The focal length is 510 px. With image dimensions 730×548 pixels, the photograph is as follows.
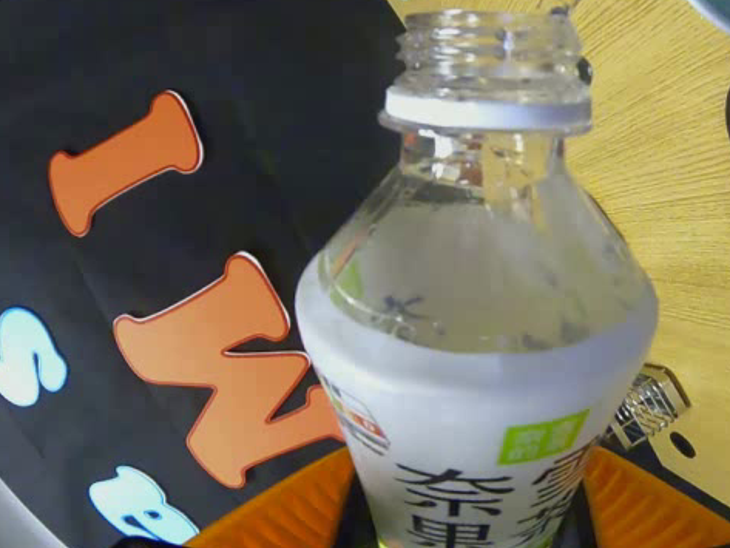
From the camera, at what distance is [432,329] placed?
0.07 meters

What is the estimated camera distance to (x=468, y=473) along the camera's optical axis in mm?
82

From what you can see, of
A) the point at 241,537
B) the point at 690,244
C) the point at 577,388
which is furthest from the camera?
the point at 690,244

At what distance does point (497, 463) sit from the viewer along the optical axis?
0.259ft

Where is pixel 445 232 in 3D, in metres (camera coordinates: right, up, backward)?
(0.012, 0.007, -0.077)

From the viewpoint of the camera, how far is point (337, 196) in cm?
75.2

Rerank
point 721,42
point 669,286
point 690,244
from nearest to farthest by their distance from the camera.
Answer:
point 721,42 < point 690,244 < point 669,286

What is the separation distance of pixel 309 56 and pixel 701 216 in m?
0.64

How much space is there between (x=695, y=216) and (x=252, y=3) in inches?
30.74

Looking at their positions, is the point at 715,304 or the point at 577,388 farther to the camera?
the point at 715,304

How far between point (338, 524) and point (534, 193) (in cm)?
9.7

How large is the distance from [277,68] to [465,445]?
0.80 metres

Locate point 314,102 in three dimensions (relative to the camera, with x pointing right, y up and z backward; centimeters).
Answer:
(-8.8, 30.3, -75.0)

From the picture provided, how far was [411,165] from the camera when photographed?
0.08m

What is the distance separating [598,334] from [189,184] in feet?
2.57

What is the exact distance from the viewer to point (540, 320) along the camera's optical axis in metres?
0.07

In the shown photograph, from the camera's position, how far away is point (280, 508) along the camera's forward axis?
0.11 metres

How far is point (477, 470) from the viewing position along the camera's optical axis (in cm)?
8.1

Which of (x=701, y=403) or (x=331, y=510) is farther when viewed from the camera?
(x=701, y=403)

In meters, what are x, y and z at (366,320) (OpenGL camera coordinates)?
(0.000, -0.008, -0.078)

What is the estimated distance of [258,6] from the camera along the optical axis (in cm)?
74.3

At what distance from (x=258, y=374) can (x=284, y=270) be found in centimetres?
18.8
